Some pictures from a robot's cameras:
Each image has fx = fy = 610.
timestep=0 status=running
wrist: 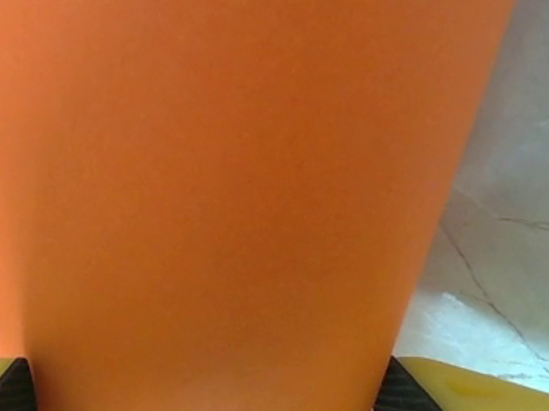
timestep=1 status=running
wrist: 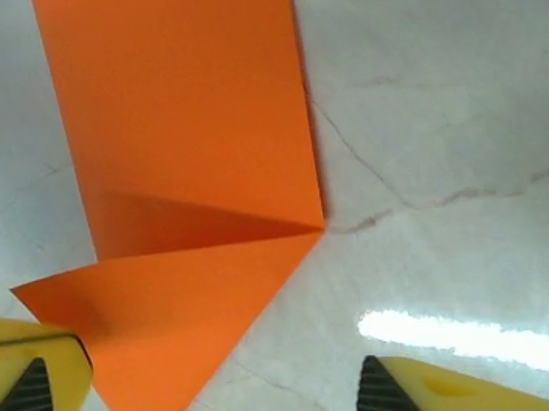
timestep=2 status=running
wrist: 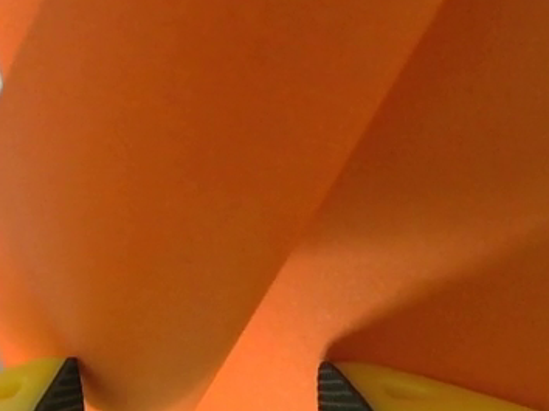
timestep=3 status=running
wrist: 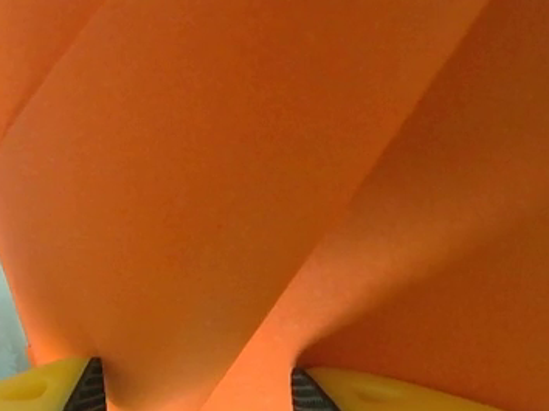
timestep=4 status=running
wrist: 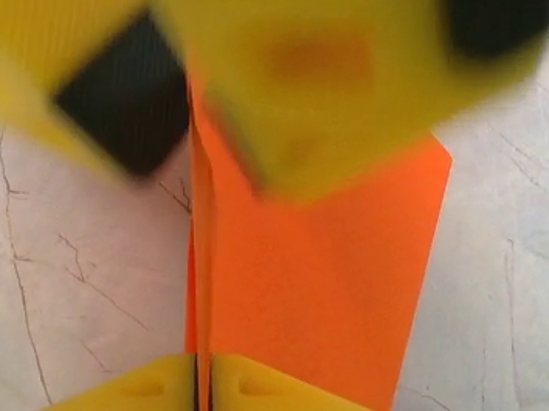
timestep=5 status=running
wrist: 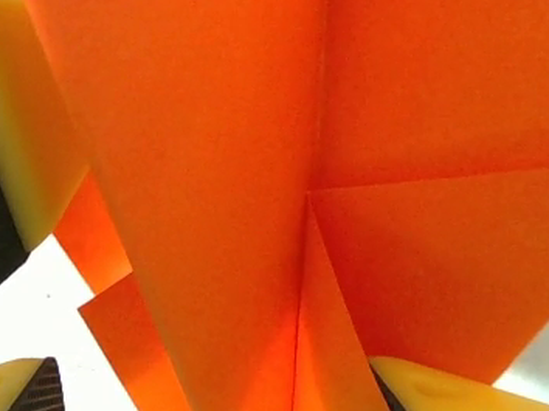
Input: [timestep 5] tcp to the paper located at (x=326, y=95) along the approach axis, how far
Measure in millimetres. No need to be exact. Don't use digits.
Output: Twenty-two millimetres
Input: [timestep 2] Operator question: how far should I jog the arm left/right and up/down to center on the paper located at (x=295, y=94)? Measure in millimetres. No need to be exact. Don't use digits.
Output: Right by ten millimetres, up by forty-eight millimetres
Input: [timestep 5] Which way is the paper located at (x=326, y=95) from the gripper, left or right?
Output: Right
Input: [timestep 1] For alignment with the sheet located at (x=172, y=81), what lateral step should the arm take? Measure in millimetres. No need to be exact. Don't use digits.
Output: Left by eight millimetres
